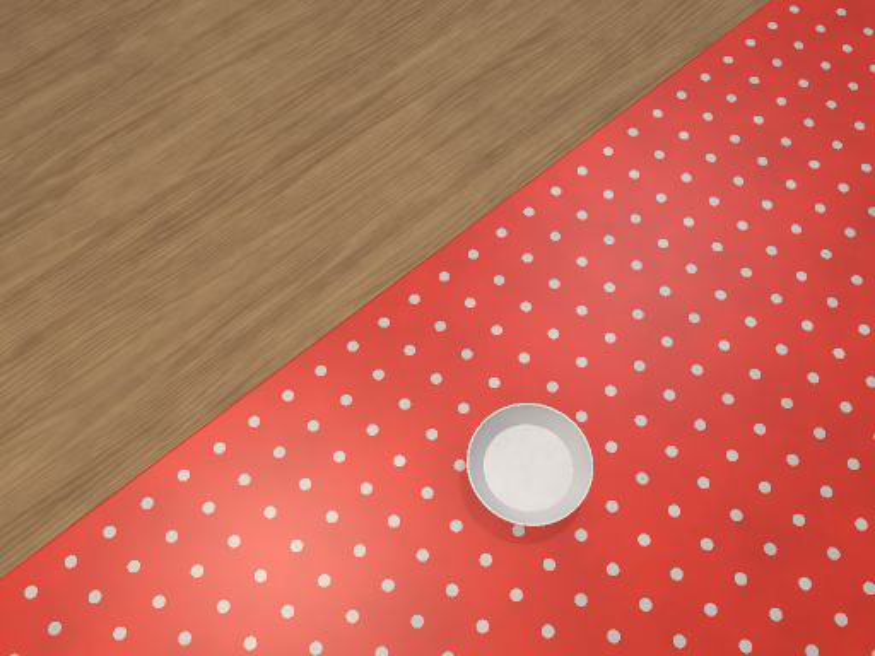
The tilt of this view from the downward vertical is 25°.
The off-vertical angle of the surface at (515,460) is 90°.
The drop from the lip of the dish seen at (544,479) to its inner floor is 11 mm.
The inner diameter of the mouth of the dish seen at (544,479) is 80 mm.
